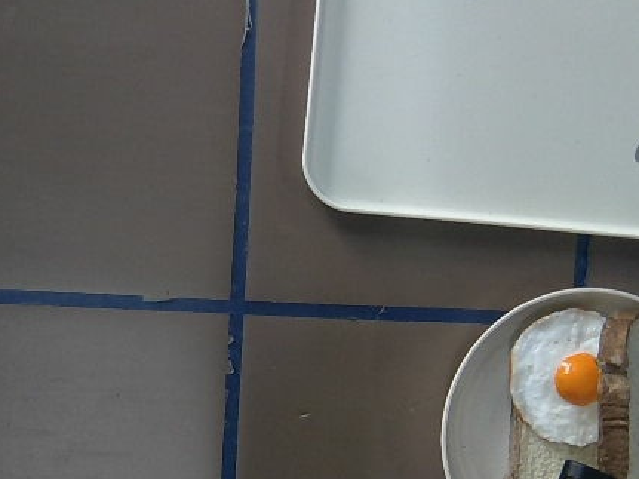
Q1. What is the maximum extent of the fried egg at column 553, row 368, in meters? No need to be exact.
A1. 0.09

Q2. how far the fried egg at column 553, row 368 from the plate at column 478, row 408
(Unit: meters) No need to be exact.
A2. 0.06

